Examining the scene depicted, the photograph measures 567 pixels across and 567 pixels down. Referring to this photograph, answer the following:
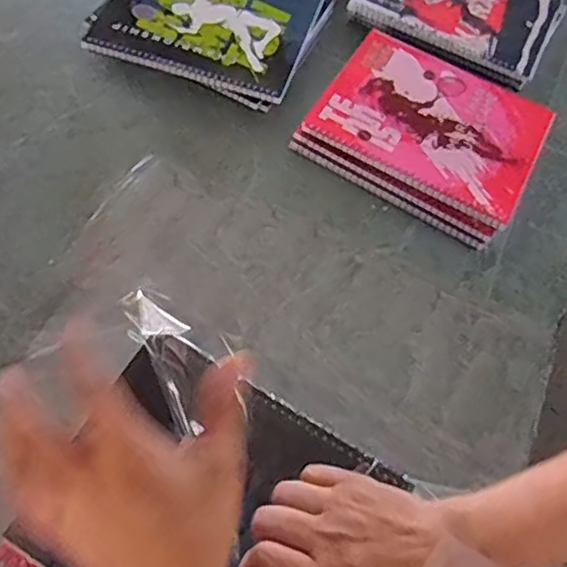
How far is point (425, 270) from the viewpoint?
53.6 centimetres

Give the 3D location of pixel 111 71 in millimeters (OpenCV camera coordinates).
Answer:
(-167, -206, 594)

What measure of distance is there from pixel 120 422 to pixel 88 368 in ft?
0.110

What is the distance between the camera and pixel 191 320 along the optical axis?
1.614 feet

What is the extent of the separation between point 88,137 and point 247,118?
146mm

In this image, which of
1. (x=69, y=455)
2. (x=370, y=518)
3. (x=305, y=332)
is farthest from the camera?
(x=305, y=332)

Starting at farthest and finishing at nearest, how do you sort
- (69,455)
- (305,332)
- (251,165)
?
(251,165)
(305,332)
(69,455)

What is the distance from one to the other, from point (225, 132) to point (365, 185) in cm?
13.9

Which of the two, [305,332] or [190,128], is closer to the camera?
[305,332]

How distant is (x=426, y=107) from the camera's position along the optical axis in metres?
0.573

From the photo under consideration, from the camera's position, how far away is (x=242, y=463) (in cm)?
33.7

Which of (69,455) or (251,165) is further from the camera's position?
(251,165)

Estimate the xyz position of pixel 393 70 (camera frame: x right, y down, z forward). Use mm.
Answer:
(107, -207, 585)

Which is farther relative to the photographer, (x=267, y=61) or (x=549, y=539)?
(x=267, y=61)

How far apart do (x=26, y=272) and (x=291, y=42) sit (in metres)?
0.322

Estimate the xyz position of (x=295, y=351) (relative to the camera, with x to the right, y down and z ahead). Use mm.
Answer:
(10, 51, 499)

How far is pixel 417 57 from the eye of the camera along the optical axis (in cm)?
59.7

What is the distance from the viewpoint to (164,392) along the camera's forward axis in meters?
0.404

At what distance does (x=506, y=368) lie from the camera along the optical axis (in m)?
0.506

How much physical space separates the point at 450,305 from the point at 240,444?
0.254 metres

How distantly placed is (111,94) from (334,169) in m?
0.222

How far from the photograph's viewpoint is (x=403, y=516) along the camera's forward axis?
371 millimetres

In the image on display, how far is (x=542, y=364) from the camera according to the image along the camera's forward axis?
1.683 ft
